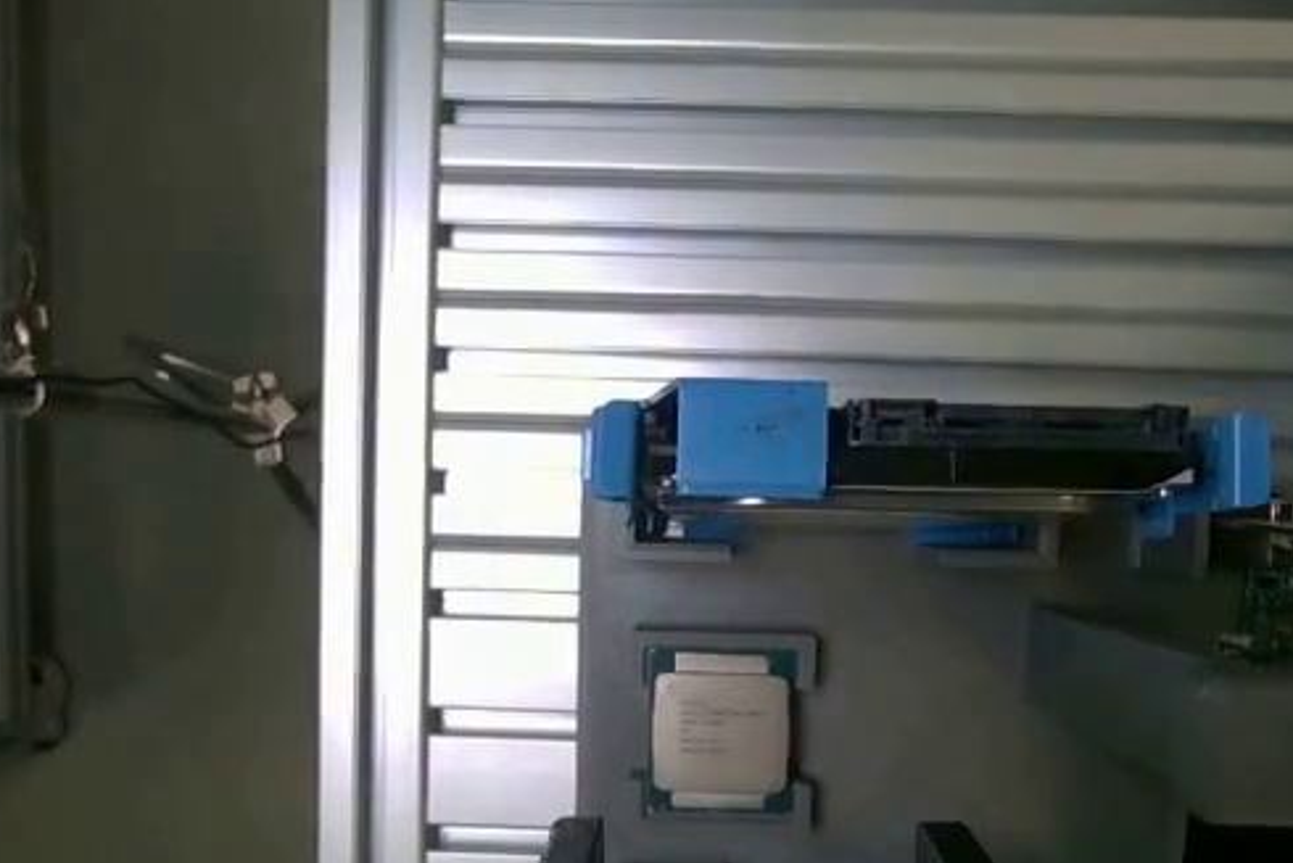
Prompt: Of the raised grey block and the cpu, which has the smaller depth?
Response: the raised grey block

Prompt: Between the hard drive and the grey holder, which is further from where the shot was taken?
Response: the grey holder

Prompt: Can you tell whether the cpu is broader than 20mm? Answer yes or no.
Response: yes

